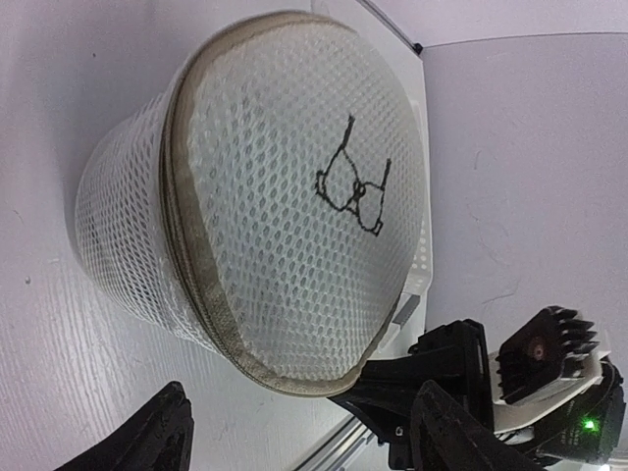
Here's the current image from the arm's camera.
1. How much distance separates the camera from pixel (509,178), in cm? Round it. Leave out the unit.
67
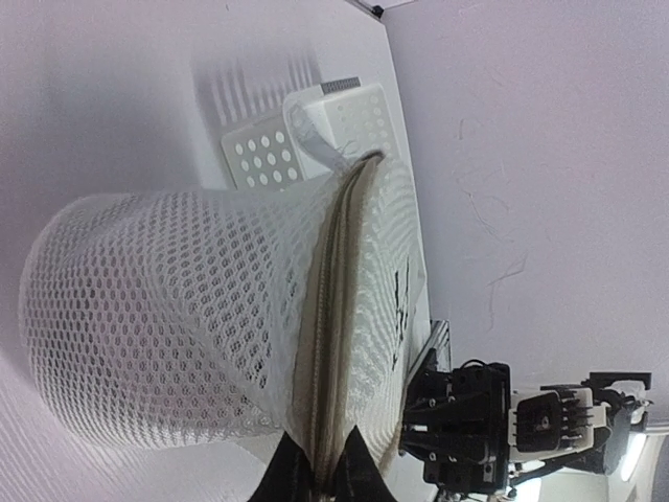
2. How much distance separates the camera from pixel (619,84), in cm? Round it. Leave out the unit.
48
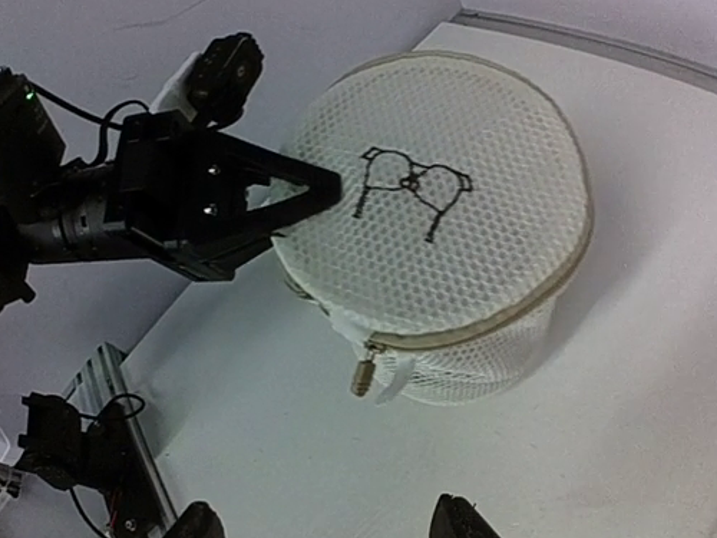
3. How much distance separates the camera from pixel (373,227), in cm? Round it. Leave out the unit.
23
